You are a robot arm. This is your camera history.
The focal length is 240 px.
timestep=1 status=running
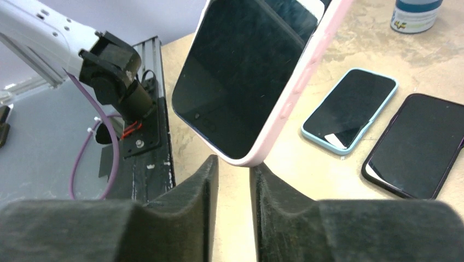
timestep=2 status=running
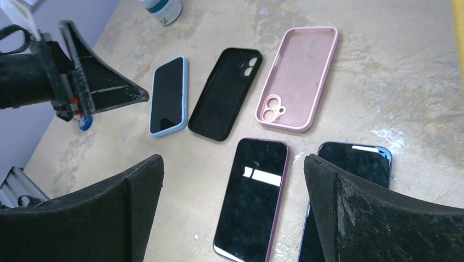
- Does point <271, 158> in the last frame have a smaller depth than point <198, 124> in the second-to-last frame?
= no
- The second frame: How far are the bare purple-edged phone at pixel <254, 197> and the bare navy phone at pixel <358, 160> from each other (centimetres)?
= 12.0
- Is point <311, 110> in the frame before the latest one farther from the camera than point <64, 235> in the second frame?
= yes
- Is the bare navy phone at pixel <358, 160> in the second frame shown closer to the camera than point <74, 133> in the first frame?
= yes
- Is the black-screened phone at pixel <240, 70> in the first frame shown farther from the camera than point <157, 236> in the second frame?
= no
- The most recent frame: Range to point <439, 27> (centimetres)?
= 25.8
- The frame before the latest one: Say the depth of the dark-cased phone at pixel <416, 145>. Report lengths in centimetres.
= 27.8
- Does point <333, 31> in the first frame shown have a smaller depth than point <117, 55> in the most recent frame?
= yes
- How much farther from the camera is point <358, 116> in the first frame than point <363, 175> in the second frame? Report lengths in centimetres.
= 8.6
